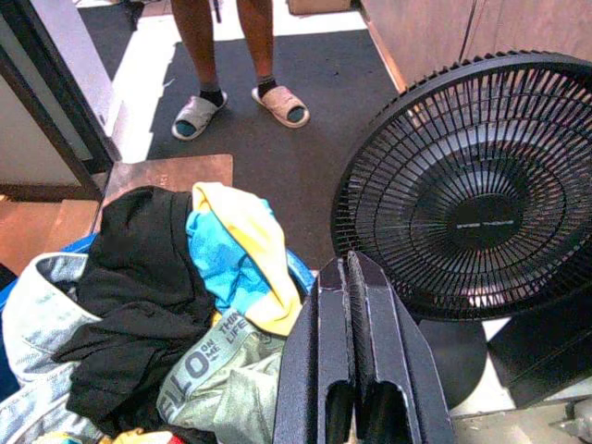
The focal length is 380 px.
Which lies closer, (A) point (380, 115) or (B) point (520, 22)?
(A) point (380, 115)

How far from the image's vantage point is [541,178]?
15.06 inches

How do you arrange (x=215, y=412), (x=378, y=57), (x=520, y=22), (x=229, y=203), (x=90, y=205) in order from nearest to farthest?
(x=215, y=412)
(x=229, y=203)
(x=520, y=22)
(x=90, y=205)
(x=378, y=57)

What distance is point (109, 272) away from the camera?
1.108 feet

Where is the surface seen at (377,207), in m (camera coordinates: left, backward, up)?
(-0.087, -0.416, 0.018)

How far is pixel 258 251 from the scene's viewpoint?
336 millimetres

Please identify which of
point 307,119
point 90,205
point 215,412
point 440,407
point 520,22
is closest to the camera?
point 440,407

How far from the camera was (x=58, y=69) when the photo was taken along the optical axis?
92.0 cm

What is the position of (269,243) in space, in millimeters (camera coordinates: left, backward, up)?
(26, -338, -18)

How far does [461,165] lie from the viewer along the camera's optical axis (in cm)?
37.7

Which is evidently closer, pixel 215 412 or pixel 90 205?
pixel 215 412

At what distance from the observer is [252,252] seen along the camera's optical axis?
337 mm

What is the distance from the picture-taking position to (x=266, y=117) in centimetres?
128.8

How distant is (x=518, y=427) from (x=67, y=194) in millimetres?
1270

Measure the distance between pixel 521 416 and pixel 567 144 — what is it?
0.67 metres

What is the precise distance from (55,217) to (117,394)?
0.96 meters

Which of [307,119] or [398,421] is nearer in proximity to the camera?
[398,421]

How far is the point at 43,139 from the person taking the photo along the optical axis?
3.126 feet

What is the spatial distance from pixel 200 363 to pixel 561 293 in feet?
1.46

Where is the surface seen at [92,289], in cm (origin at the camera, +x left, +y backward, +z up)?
(18.2, -33.2, -5.9)

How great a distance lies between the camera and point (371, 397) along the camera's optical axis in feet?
0.23

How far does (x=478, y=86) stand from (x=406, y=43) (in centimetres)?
106.0
